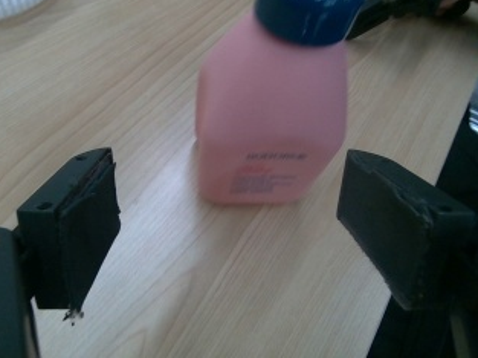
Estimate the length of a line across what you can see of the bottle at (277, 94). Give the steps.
Real span ~ 7.0 cm
Edge pixels: (199, 83), (345, 105)
Apparent span = sqrt((345 - 199)**2 + (105 - 83)**2) = 148 px
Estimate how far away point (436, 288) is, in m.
0.074
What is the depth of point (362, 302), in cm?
18.8
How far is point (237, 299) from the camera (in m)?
0.183
